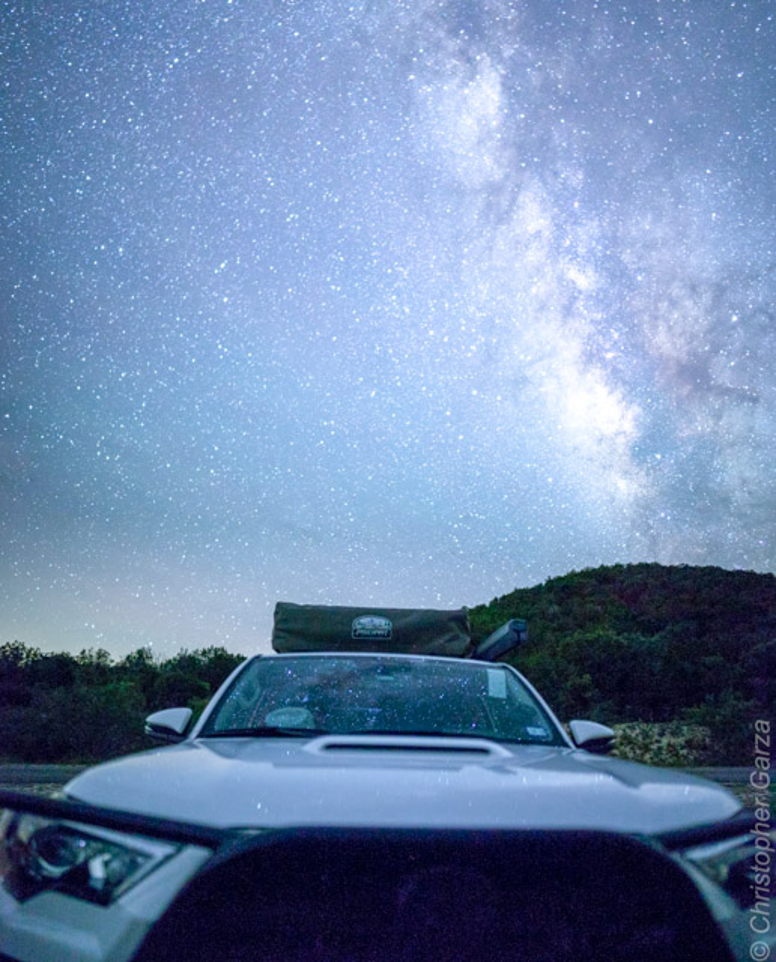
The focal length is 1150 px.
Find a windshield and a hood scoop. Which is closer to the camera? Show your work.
Windshield: pixel (379, 701), depth ≈ 475.2 cm
Hood scoop: pixel (406, 744), depth ≈ 374.4 cm
Comparison: 374.4 < 475.2
Closer to the camera: hood scoop
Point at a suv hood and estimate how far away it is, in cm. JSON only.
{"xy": [402, 783], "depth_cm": 312.5}
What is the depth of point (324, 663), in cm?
497.1
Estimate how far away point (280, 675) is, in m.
4.91
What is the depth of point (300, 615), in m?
6.67
